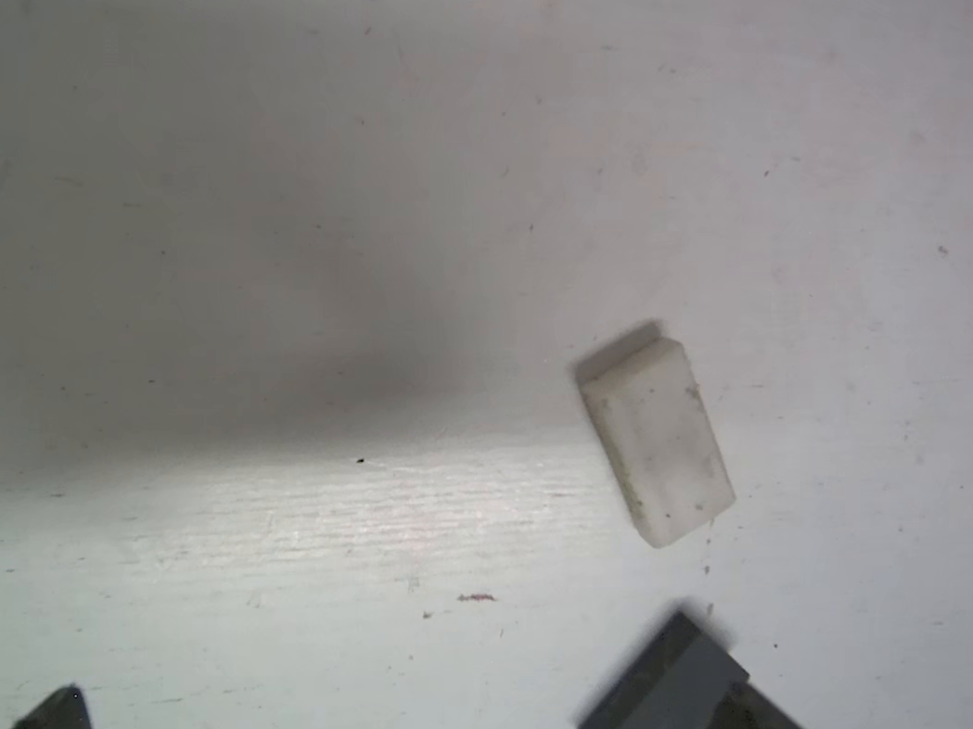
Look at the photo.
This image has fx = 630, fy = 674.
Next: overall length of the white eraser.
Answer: 1.9 inches
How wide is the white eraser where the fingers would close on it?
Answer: 1.0 inches
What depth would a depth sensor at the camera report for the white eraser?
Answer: 5.9 inches
